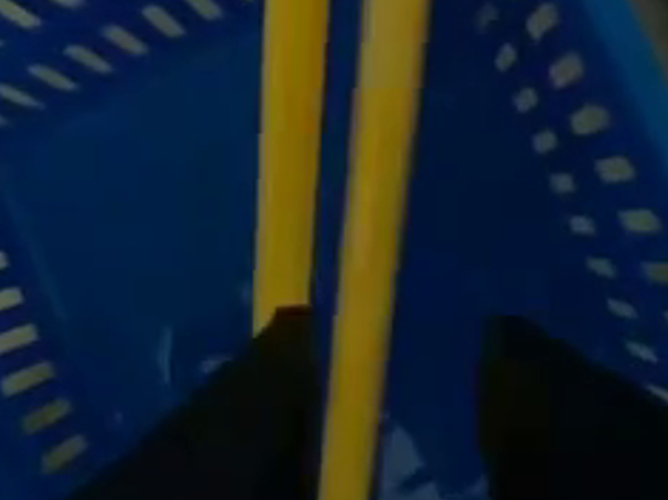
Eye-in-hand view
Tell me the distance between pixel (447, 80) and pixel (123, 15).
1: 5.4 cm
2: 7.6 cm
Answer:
1
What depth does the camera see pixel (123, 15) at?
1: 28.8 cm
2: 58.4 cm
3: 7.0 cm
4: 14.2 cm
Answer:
4
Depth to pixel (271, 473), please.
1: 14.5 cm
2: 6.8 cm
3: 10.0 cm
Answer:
2
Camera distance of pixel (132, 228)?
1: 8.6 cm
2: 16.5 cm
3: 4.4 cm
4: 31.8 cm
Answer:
2
